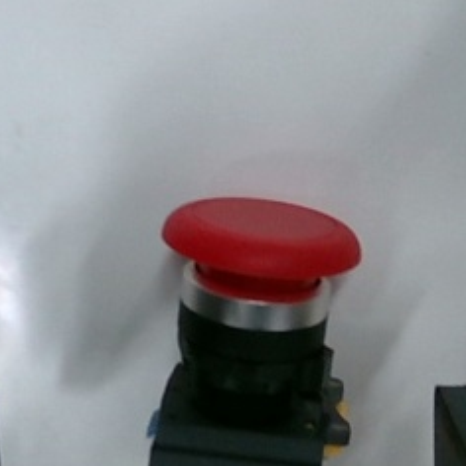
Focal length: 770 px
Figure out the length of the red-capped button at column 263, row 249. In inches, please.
2.1 inches.
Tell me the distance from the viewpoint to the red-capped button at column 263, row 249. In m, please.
0.202 metres.
